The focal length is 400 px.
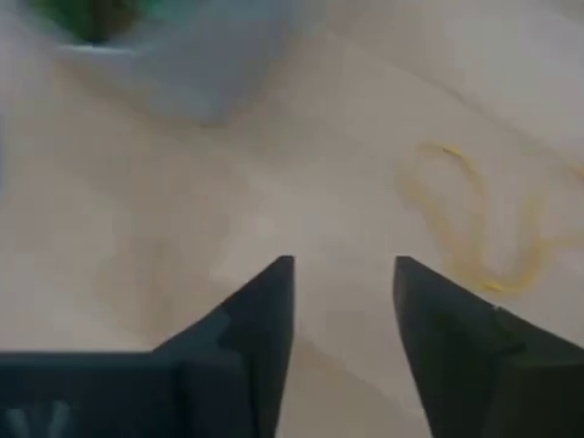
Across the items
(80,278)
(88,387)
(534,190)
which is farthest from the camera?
(80,278)

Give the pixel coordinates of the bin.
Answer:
[161,49]

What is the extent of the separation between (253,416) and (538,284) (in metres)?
0.167

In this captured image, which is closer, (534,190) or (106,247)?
(534,190)

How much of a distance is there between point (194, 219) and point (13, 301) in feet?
0.340

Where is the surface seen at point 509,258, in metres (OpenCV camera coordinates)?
(0.102, 0.019, 0.182)

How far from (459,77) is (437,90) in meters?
0.013

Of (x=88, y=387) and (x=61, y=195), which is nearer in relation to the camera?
(x=88, y=387)

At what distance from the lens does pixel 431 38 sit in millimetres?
206

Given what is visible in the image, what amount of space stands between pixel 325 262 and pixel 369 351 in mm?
46

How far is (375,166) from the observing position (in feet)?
0.649

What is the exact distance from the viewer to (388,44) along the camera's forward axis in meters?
0.208

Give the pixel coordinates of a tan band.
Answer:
(534, 259)

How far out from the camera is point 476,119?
0.641ft

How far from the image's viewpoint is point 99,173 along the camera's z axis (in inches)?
8.51

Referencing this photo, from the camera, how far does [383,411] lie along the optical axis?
0.581 ft

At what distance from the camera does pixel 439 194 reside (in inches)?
7.53

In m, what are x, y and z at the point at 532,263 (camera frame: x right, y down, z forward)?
(0.112, 0.021, 0.180)

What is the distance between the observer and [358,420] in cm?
17.8
